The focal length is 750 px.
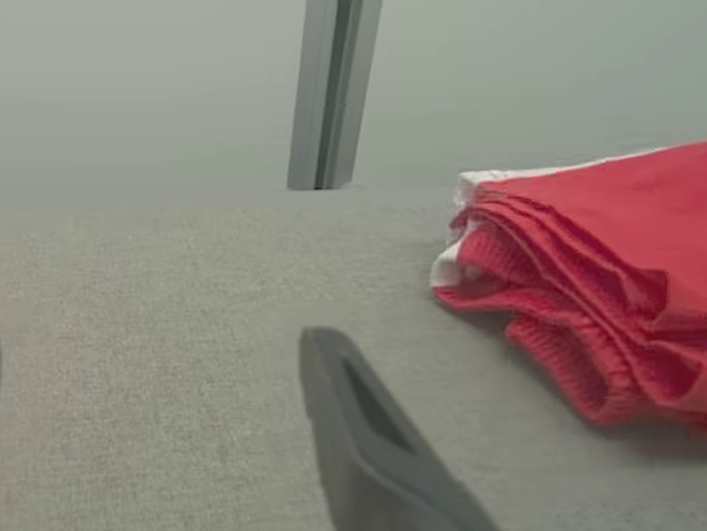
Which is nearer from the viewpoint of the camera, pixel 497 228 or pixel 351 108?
pixel 497 228

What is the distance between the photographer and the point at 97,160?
2.255 feet

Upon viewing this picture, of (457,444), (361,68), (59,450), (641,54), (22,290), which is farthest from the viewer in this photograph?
(641,54)

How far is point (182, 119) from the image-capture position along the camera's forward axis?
27.47 inches

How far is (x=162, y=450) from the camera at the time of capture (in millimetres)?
235

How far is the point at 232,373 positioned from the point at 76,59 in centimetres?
46.8

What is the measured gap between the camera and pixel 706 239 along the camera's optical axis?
0.31 metres

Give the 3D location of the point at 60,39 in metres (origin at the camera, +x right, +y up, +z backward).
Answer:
(-0.250, 0.198, -0.624)

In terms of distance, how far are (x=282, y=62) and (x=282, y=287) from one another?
419 mm

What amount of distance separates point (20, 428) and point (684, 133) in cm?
80.5

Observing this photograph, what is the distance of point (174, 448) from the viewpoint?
0.778 feet

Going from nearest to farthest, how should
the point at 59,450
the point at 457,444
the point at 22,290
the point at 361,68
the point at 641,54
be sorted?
the point at 59,450, the point at 457,444, the point at 22,290, the point at 361,68, the point at 641,54

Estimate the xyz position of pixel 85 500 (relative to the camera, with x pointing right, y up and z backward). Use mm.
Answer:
(-78, -70, -211)

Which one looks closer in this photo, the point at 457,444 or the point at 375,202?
the point at 457,444

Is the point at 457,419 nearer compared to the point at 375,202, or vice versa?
the point at 457,419

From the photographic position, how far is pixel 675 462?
0.27 meters

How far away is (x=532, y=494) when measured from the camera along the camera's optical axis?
0.813 feet

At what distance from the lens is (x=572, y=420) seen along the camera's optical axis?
282 mm

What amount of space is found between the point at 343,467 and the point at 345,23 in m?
0.68

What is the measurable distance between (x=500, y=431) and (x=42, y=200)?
0.55m

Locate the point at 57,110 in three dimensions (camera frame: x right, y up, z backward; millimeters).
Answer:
(-265, 143, -651)

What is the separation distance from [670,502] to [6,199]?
1.991ft

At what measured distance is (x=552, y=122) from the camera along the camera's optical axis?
835 millimetres
